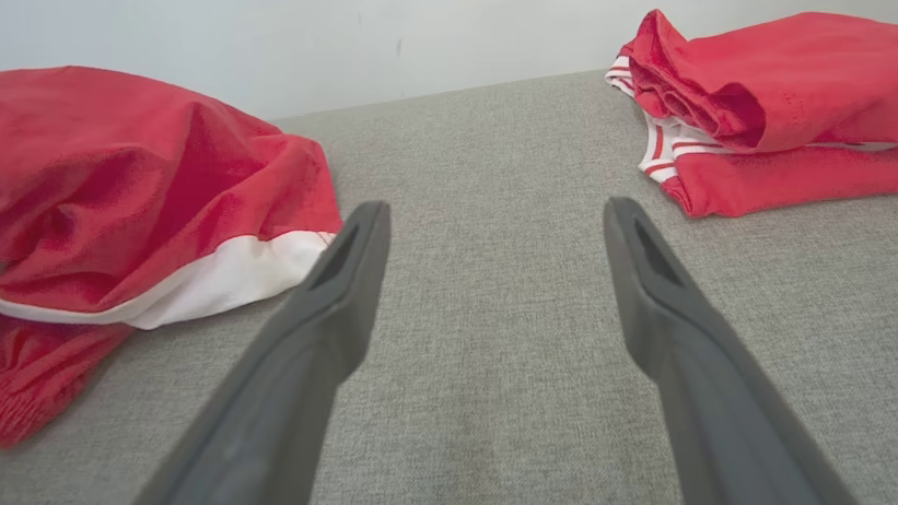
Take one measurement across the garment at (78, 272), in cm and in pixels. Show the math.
True size ≈ 13.1 cm
Endpoints: (78, 68), (78, 391)
Apparent size = 391 − 68 = 323 px
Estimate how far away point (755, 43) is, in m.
0.315
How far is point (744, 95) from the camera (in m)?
0.238
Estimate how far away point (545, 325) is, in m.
0.203
